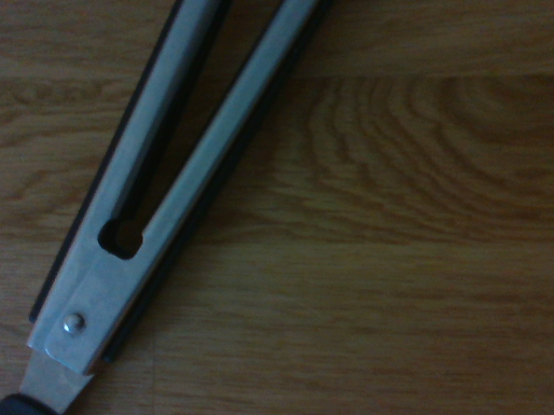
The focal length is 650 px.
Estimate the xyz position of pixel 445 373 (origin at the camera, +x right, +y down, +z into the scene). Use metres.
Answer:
(0.047, 0.047, 0.182)

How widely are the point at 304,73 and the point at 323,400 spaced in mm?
93

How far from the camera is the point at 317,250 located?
185mm

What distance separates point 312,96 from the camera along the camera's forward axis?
18.6 cm

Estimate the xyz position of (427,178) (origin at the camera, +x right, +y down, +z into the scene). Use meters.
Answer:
(0.042, -0.008, 0.183)

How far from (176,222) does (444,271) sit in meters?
0.076

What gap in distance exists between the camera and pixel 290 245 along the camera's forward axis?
0.610 ft

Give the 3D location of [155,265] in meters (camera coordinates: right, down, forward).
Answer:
(-0.033, 0.016, 0.181)

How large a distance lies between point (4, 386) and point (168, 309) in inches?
2.11

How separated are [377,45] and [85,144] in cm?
8.9

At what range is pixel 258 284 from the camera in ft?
0.612

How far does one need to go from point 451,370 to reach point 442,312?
16 mm

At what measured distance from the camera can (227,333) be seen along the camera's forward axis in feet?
0.613

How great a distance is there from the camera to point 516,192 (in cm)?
18.1

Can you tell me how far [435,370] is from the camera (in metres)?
0.182

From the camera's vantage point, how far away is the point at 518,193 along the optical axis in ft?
0.595

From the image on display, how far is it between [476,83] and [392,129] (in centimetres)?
2.7

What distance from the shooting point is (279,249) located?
0.186 metres
